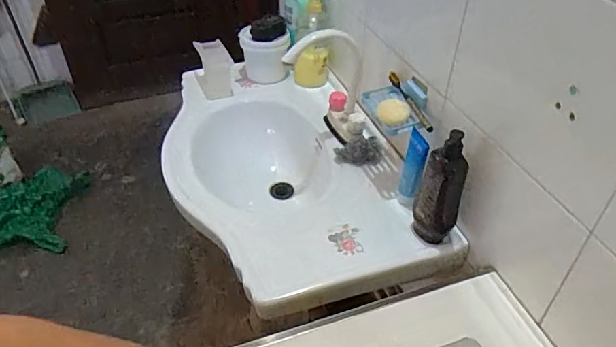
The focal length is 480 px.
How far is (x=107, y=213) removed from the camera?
1.88m

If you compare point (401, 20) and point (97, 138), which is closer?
point (401, 20)

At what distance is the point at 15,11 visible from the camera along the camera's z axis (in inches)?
80.50

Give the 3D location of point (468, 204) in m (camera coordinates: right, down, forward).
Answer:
(0.282, 0.054, 0.838)

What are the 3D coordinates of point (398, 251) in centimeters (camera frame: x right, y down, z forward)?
(15.6, 13.5, 82.8)

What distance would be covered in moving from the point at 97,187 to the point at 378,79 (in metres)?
1.39

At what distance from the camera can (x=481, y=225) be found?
83.5 centimetres

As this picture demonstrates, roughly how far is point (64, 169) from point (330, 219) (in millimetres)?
1559

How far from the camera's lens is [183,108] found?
1.21m

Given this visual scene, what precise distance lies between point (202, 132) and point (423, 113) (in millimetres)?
570

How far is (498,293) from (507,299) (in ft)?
0.05

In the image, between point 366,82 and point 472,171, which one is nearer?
point 472,171

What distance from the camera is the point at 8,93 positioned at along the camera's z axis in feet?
7.63

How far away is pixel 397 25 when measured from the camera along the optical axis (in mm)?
1267

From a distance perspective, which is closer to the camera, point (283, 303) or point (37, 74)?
point (283, 303)

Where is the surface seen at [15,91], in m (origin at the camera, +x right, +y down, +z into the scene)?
(-1.439, -0.404, 2.356)

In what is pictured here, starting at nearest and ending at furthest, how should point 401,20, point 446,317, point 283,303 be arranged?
point 446,317, point 283,303, point 401,20

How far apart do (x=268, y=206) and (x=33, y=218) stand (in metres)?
1.12

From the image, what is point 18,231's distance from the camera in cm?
174.6

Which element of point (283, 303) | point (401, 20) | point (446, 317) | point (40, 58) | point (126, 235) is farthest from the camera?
point (40, 58)

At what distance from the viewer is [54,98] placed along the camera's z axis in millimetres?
2393

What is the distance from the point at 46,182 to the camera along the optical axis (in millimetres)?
1929

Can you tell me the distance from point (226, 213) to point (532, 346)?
22.15 inches
